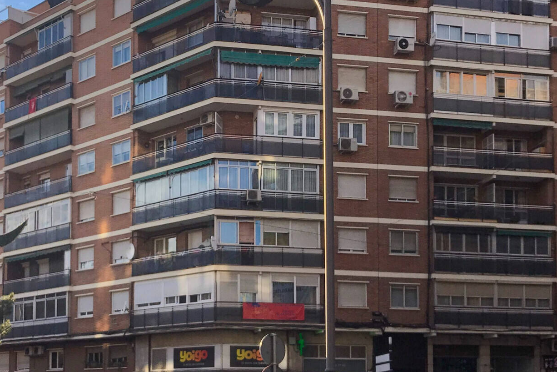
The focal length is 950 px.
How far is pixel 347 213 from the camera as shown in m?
42.0

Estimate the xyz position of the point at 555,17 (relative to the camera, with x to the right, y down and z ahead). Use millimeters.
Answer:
(13140, -8005, 45468)

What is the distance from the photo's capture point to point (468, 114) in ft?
143

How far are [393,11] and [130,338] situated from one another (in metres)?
19.5

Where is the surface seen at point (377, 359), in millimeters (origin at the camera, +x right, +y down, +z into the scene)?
(1912, 3370, 18628)

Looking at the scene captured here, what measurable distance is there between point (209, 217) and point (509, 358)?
15408 mm

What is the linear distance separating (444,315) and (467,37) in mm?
12730

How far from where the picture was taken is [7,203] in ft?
173

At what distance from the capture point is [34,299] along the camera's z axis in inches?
1969

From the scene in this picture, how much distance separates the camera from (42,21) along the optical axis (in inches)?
2064

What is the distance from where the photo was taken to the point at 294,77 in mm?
42108

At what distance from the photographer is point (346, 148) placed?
41.6 m

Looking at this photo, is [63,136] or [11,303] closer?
[11,303]

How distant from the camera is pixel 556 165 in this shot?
4483 cm

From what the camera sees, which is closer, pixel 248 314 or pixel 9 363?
pixel 248 314

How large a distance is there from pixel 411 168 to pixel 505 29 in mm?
8003

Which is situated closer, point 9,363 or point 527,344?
point 527,344

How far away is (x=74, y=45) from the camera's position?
1966 inches

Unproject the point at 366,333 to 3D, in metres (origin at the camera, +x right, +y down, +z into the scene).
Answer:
(3.81, 6.40, 41.66)

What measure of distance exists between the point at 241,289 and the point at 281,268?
1.94 metres

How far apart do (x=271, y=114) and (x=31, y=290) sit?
17886 mm
